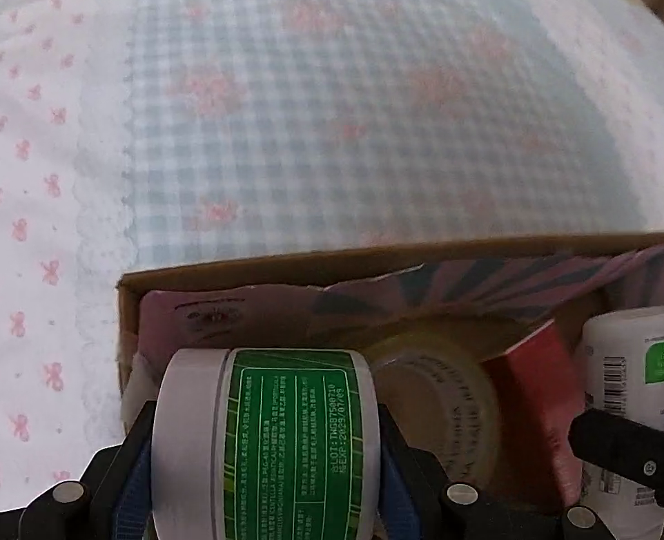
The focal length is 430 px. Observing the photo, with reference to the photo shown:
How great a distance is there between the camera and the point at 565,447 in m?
0.189

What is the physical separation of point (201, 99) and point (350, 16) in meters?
0.149

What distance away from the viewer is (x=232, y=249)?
0.723 ft

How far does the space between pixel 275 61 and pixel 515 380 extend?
0.820 feet

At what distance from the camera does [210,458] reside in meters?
0.093

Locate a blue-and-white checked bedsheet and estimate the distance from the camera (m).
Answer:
(198, 90), 0.252 m

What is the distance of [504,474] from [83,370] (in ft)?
0.782

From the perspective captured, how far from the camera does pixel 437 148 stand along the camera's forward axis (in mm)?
271

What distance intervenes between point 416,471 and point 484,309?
0.145 metres

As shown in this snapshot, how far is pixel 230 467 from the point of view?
9.2 centimetres

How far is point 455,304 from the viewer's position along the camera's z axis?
20.1cm

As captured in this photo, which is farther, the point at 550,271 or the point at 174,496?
the point at 550,271

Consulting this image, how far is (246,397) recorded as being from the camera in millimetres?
105

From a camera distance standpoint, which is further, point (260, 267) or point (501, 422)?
point (501, 422)

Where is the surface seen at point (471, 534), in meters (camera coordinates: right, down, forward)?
(0.027, 0.046, 0.063)

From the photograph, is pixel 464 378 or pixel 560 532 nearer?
pixel 560 532

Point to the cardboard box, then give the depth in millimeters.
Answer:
(157, 283), 119 millimeters

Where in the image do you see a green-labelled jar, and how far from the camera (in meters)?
[274, 456], 0.095 meters

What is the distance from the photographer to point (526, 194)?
0.908ft

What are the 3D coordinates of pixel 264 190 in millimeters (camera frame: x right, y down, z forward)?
(-37, -45, 236)
